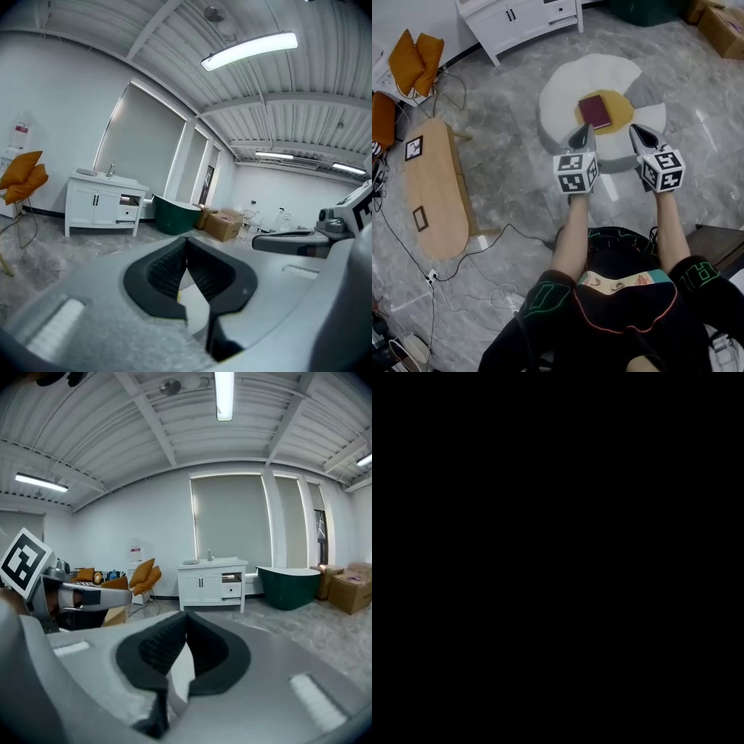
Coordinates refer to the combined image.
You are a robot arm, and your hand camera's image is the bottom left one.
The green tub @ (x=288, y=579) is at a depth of 106.4 cm.
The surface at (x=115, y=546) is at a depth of 233.2 cm.
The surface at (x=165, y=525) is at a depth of 203.0 cm.
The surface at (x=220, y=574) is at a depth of 141.1 cm.
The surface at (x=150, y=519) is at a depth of 209.6 cm.
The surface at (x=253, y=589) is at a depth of 171.2 cm.
